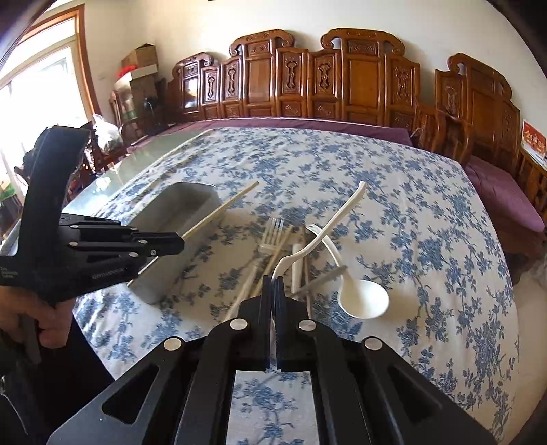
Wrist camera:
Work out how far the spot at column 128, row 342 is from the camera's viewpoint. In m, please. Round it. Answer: 0.20
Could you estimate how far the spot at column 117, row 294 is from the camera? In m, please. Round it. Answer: 0.26
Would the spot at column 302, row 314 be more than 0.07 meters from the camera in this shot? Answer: yes
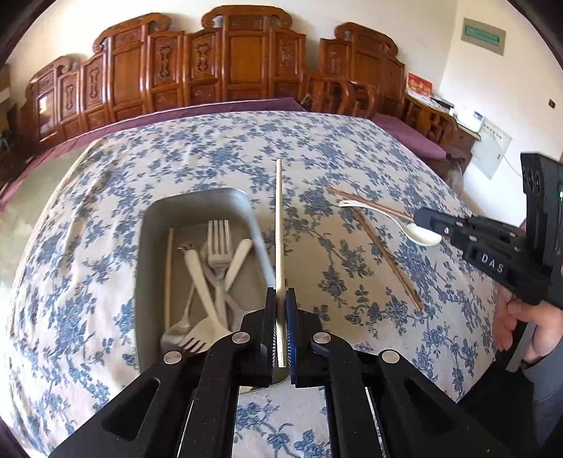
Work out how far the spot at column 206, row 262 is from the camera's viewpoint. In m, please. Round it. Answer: 0.24
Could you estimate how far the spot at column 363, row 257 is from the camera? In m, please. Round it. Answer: 0.27
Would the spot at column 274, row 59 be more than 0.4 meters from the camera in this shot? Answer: yes
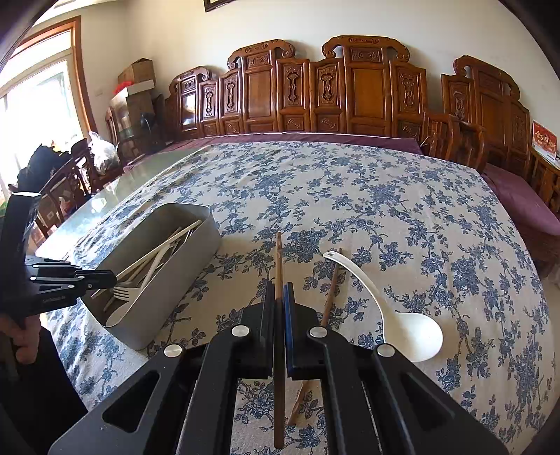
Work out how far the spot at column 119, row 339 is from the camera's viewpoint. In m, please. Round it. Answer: 0.16
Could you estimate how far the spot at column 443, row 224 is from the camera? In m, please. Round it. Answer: 0.27
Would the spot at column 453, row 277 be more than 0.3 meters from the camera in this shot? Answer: no
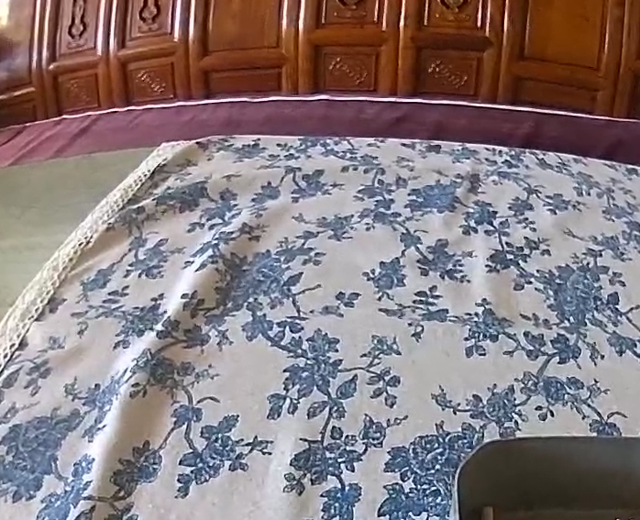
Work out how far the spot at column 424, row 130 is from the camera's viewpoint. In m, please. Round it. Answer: 1.01
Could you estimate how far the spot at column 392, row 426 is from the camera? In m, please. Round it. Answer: 0.28
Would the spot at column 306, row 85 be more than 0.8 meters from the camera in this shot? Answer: yes
